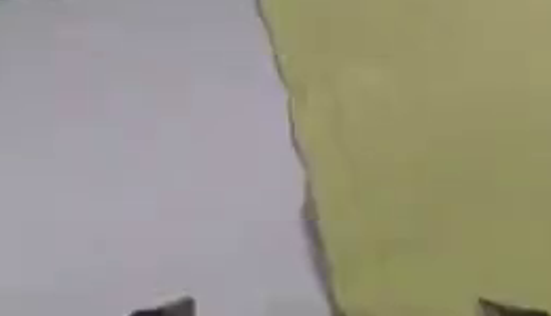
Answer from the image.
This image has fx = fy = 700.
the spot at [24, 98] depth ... 43.8 cm
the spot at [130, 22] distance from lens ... 53.8 cm
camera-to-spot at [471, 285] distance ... 24.7 cm
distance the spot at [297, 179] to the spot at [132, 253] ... 8.1 cm
